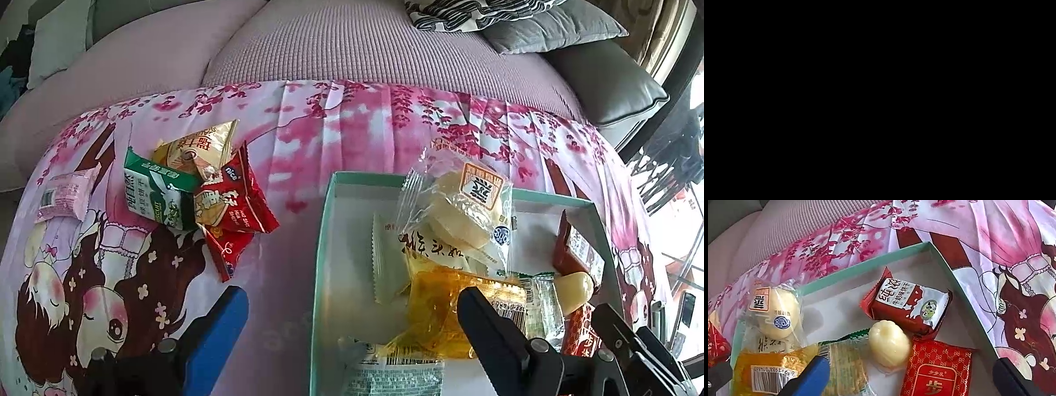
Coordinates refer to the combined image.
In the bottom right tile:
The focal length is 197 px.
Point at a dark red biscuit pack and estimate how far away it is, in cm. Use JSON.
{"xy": [909, 311], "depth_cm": 17.1}
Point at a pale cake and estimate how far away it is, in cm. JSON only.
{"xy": [889, 345], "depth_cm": 14.9}
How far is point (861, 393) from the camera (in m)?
0.144
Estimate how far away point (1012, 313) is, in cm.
17.7
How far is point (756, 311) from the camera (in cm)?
15.7
